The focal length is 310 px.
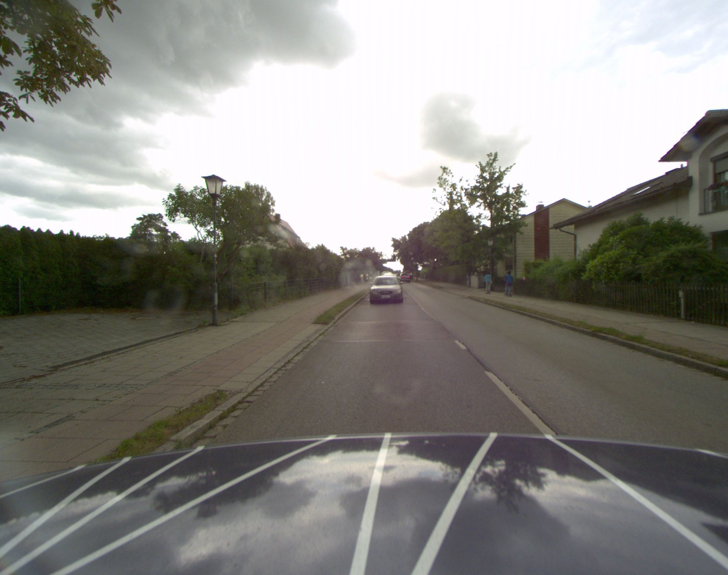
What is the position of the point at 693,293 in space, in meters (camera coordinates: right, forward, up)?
(8.51, 7.36, -0.17)

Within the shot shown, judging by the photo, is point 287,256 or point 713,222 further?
point 287,256

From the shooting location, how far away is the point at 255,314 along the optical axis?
1205 cm

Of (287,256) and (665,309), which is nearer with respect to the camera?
(665,309)

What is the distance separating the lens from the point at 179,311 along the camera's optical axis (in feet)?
40.6

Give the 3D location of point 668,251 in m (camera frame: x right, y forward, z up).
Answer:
(10.75, 10.11, 1.27)

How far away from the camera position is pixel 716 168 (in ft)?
34.7

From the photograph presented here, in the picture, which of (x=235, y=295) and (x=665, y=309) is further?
(x=235, y=295)

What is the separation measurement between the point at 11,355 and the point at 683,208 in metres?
21.2

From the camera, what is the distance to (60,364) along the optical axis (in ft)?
19.6

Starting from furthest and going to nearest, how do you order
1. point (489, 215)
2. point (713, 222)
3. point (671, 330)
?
point (489, 215)
point (713, 222)
point (671, 330)

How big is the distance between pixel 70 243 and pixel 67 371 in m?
9.42

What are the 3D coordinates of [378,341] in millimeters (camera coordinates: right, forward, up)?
(396, 7772, -1315)

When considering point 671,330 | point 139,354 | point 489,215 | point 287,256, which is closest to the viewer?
point 139,354

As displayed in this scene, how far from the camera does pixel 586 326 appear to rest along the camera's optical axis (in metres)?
8.19

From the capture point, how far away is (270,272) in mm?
17226

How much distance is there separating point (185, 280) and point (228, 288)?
144 centimetres

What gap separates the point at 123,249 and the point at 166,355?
8400 mm

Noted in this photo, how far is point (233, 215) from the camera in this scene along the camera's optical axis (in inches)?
426

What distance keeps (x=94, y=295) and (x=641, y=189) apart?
2762cm

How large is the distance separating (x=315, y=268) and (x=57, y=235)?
1375 centimetres

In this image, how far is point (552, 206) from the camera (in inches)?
1158

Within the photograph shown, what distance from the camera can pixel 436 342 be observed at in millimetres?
7365
